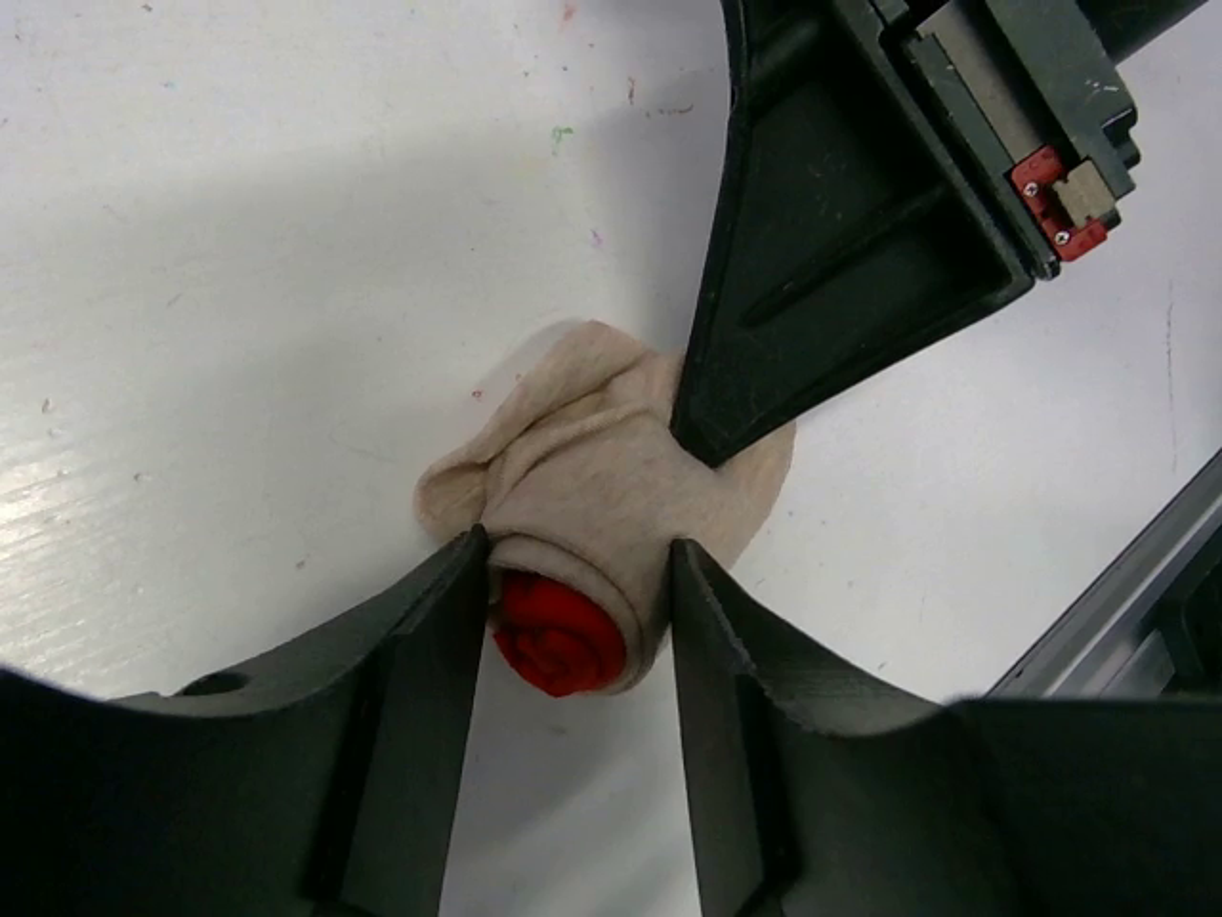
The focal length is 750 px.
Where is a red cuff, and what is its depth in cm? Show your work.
Pixel: (558, 639)
Opposite edges: (502, 613), (622, 672)
Apparent size = sqrt((622 - 502)**2 + (672 - 613)**2) = 134 px
Physical size ~ 2.6 cm
Depth = focal length * physical size / apparent size = 750 * 2.6 / 134 = 14.6 cm
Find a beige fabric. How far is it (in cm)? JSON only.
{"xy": [579, 482], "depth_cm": 15.2}
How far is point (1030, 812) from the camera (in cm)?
3.1
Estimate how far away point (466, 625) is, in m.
0.12
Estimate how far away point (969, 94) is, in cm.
12.4
